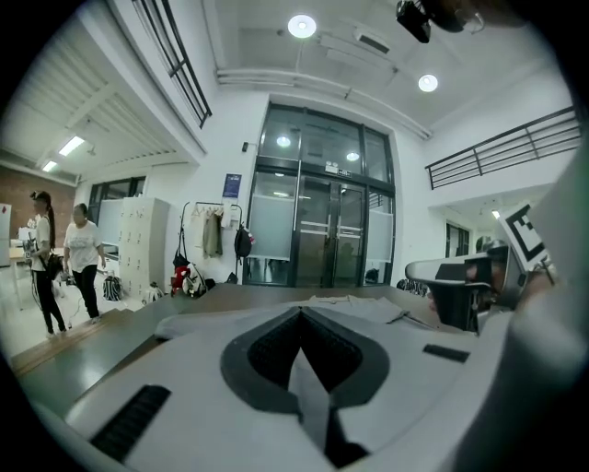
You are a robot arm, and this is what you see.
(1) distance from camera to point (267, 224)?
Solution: 270.4 cm
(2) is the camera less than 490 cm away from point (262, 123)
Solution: yes
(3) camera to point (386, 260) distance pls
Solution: 313.1 cm
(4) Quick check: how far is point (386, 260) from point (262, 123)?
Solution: 435.8 cm
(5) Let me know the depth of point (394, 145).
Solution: 299.6 cm
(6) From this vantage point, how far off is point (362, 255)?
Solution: 295.4 cm
